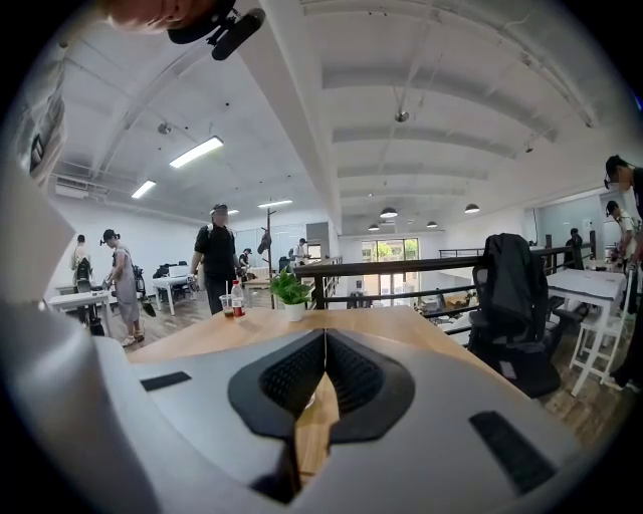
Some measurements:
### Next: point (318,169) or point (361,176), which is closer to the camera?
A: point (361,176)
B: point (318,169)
B

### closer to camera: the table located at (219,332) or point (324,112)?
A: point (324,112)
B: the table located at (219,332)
B

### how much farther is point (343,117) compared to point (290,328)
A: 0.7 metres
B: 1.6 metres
B

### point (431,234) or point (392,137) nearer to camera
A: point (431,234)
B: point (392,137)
B

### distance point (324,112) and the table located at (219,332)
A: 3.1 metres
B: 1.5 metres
A

